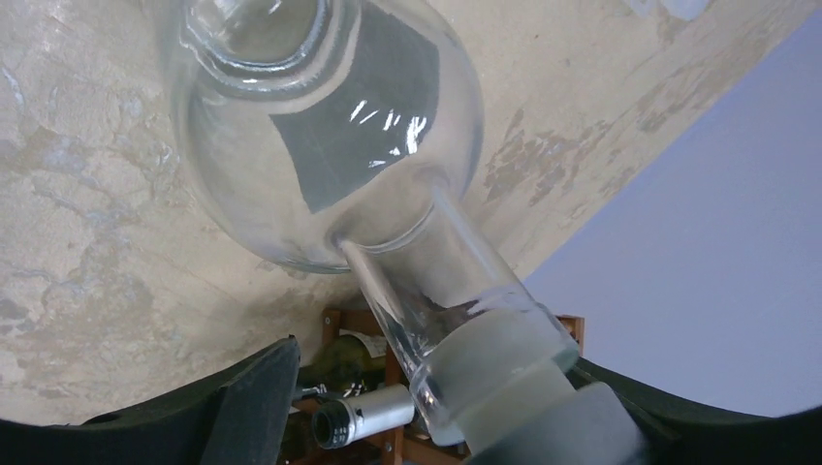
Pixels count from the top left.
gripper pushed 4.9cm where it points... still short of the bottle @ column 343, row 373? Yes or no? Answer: yes
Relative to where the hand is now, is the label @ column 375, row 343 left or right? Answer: For the label @ column 375, row 343, it's left.
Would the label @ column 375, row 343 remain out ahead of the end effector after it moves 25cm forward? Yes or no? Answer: no
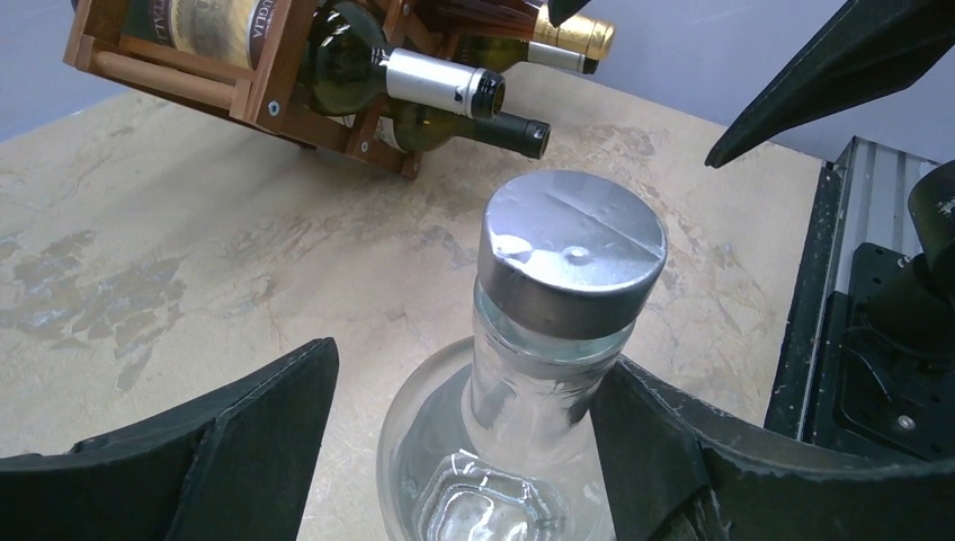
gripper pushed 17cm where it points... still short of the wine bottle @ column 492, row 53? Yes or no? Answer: yes
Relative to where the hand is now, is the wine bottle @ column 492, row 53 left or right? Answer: For the wine bottle @ column 492, row 53, it's right.
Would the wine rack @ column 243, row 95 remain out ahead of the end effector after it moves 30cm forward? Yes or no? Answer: no
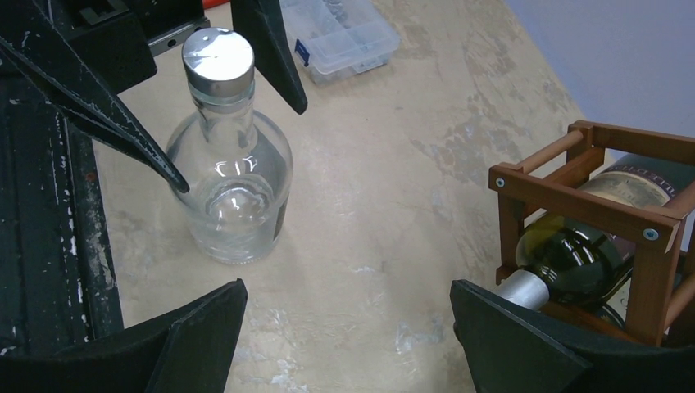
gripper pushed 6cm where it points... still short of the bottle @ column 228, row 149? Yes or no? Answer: yes
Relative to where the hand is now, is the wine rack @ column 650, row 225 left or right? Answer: For the wine rack @ column 650, row 225, it's right.
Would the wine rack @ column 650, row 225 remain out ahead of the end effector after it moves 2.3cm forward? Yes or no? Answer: yes
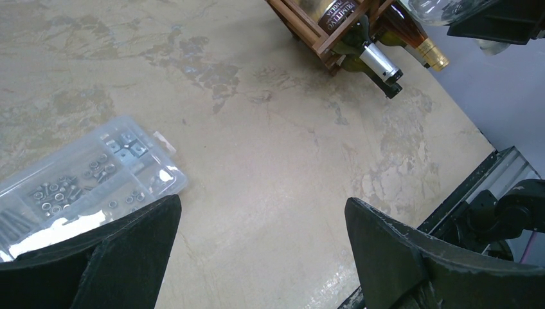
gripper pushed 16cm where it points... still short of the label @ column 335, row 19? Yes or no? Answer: yes
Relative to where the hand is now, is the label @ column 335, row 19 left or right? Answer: For the label @ column 335, row 19, it's right.
